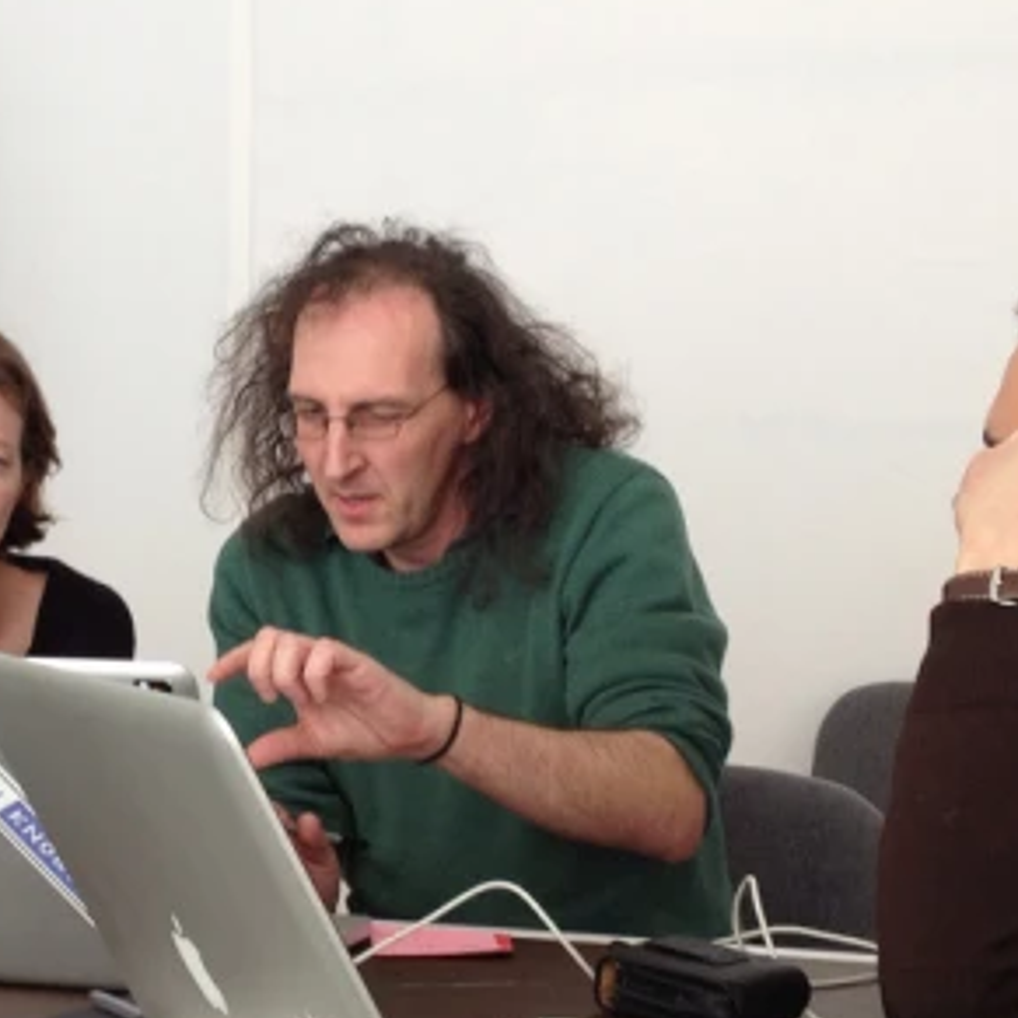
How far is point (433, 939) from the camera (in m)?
1.631
